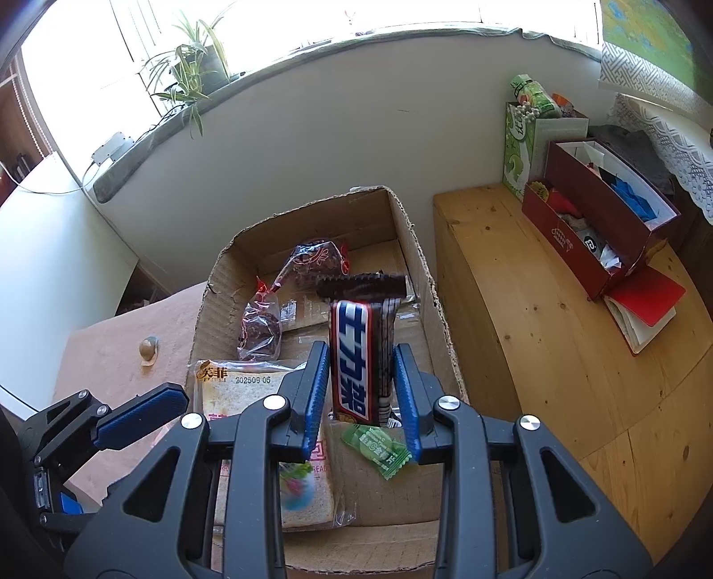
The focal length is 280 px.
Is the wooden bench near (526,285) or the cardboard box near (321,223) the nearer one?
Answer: cardboard box
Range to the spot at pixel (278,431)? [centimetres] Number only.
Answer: 6.9
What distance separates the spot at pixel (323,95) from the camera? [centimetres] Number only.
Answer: 47.4
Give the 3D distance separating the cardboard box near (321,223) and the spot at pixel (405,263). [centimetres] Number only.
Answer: 8.6
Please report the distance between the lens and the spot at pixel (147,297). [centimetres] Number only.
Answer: 80.3
